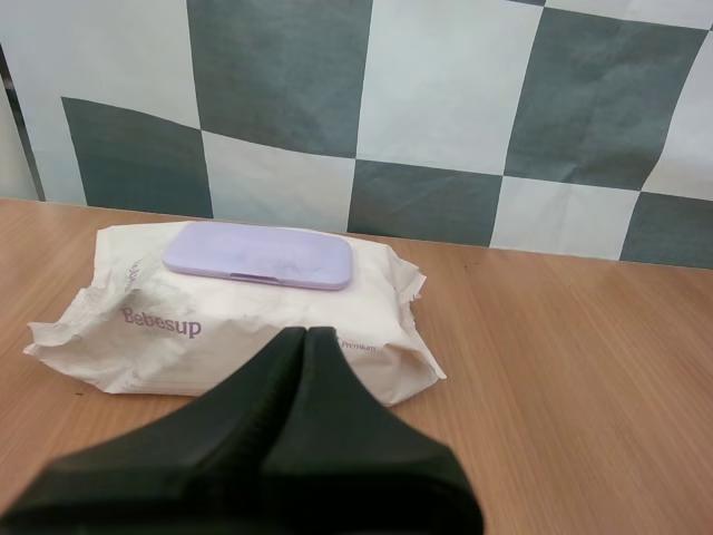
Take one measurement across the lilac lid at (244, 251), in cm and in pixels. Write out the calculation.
Real size ≈ 10.8 cm
Endpoints: (170, 243), (352, 265)
Size in pixels = sqrt((352 - 170)^2 + (265 - 243)^2) = 183 px
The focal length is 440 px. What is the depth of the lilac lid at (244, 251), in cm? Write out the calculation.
Distance from the camera = focal length * real size / size in pixels = 440 * 10.8 / 183 = 26.0 cm
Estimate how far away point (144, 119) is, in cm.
40.8
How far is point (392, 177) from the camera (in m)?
0.431
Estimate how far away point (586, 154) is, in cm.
43.9
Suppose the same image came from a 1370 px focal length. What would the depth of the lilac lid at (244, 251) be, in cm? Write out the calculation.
Distance from the camera = focal length * real size / size in pixels = 1370 * 10.8 / 183 = 80.9 cm
